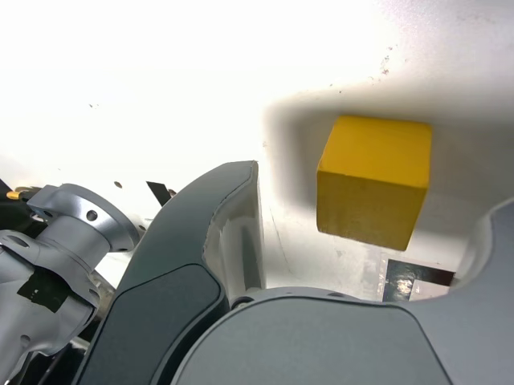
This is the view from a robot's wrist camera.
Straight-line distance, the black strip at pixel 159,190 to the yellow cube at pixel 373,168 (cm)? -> 19.6 centimeters
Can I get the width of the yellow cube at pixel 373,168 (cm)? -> 3.7 centimeters
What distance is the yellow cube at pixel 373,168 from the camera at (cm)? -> 11.3 centimeters
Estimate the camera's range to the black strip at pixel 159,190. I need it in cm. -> 26.5 centimeters
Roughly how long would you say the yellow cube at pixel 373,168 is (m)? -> 0.055 meters
